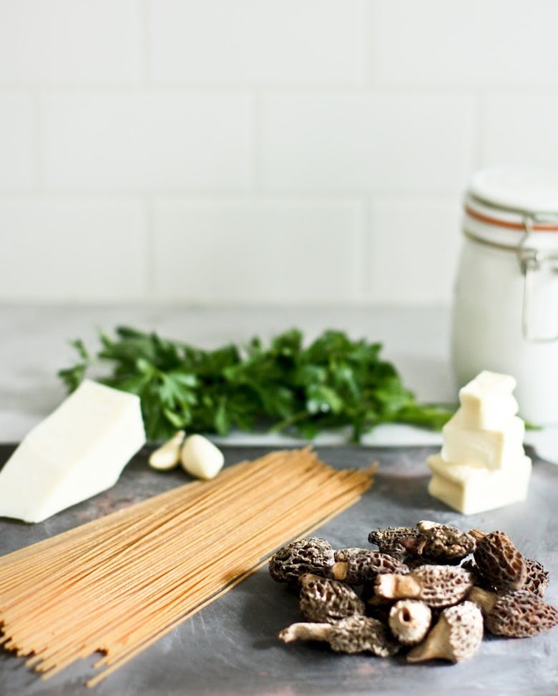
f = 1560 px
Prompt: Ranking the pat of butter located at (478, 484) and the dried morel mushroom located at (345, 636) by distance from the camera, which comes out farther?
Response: the pat of butter

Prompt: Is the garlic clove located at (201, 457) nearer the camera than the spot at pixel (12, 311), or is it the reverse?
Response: the garlic clove located at (201, 457)

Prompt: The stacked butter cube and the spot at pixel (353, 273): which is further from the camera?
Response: the spot at pixel (353, 273)

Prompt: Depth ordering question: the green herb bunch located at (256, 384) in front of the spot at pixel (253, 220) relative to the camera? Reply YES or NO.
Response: YES

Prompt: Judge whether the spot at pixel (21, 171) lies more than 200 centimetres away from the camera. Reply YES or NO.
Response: NO

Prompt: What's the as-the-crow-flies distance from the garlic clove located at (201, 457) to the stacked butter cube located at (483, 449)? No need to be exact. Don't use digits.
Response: fifteen centimetres

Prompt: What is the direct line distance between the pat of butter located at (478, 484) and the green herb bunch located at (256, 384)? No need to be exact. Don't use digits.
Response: fifteen centimetres

